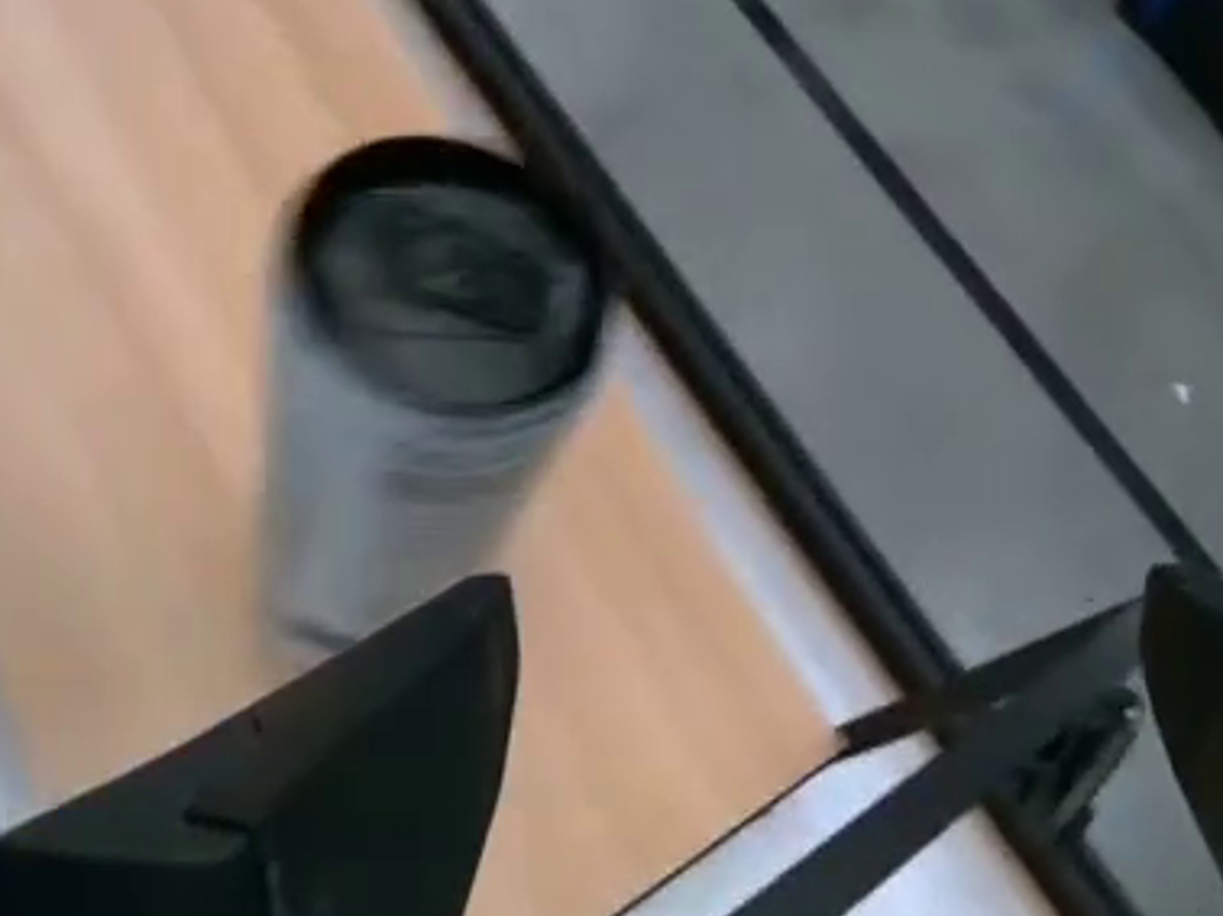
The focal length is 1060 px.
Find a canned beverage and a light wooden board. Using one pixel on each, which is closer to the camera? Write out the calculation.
Canned beverage: at (441, 292), depth ~ 17.0 cm
Light wooden board: at (59, 66), depth ~ 33.3 cm
Comparison: 17.0 < 33.3
Answer: canned beverage
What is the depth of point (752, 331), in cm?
161.8
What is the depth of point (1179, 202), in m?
2.30
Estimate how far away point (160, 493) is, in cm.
28.6
